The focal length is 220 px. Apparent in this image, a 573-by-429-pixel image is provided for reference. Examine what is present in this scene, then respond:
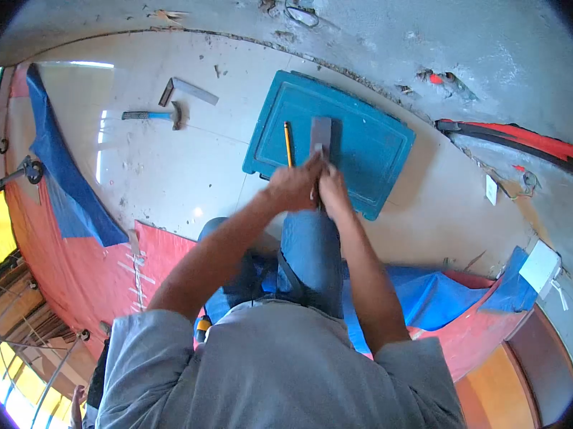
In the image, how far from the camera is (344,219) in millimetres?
428

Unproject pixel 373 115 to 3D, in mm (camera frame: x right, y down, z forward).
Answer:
(228, -258, 503)

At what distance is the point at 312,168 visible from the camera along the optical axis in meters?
0.469

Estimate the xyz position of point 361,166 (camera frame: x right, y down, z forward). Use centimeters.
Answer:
(19.7, -12.7, 54.9)

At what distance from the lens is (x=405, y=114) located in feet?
1.813

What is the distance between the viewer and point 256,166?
0.578m

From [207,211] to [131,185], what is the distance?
36.0 centimetres

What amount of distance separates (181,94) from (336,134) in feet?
1.659

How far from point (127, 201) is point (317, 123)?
788mm

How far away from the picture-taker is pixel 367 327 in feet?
1.200

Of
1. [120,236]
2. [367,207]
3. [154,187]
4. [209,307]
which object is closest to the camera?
[209,307]

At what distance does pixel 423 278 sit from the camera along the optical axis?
0.760 meters

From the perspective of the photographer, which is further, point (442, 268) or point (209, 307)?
point (442, 268)

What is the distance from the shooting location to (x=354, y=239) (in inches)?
16.29

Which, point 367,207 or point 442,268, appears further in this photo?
point 442,268

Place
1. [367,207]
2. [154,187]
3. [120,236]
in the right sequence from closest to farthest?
[367,207], [154,187], [120,236]

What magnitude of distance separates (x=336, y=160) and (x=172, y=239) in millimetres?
672

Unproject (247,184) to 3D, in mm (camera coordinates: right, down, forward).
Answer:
(-125, -95, 695)

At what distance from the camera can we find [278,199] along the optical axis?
427 millimetres

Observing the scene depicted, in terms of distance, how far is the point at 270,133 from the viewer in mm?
536

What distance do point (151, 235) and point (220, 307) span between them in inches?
20.02

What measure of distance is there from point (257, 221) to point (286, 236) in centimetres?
20.4
